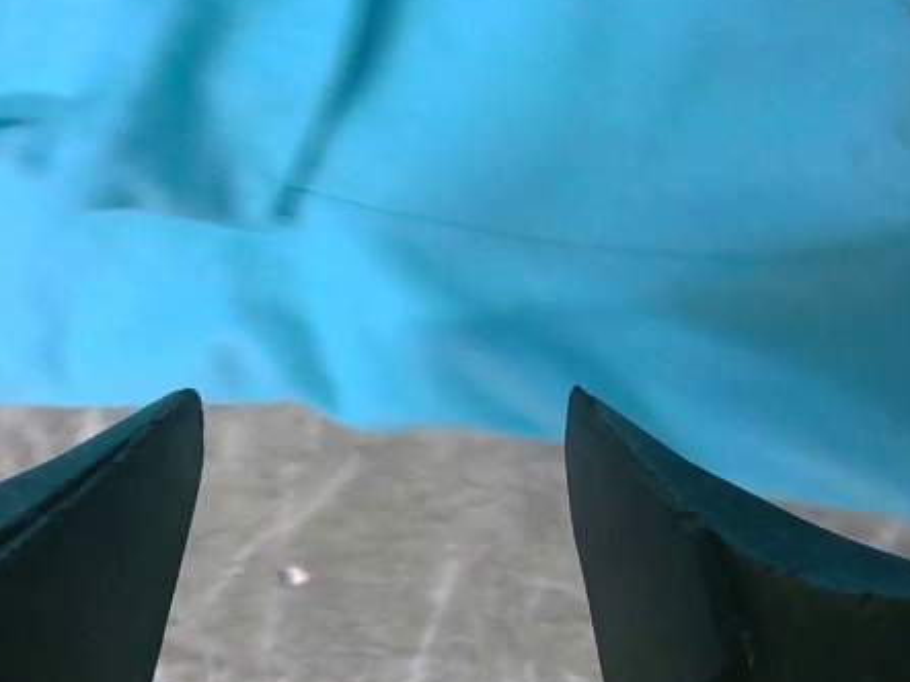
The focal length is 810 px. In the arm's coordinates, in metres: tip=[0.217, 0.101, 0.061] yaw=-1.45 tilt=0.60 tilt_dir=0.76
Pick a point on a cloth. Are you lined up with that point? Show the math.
Cloth: at (385, 124)
Going straight down, the gripper lands at: (470, 309)
Error right in the picture ≈ -0.022 m
Error up in the picture ≈ 0.042 m
Picture right, in the arm's axes = (cos(yaw), sin(yaw)) = (cos(-1.45), sin(-1.45)) = (0.121, -0.993)
Picture up, in the arm's axes = (-sin(yaw), cos(yaw)) = (0.993, 0.121)
Move = error right × picture right + error up × picture up = -0.022 × (0.121, -0.993) + 0.042 × (0.993, 0.121) = (0.039, 0.027) m
Goal = tip + move = (0.217, 0.101) + (0.039, 0.027) = (0.256, 0.128) m
Length of the move = √(0.039² + 0.027²) = 0.047 m
Lined up (within 0.02 m)? 0.047 ≥ 0.02, so no
